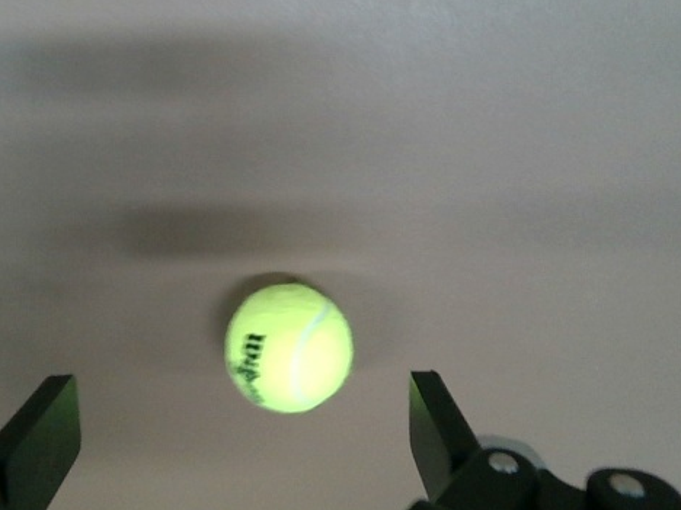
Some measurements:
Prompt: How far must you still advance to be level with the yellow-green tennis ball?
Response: 0.117 m

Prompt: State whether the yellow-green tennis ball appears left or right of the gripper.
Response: Right

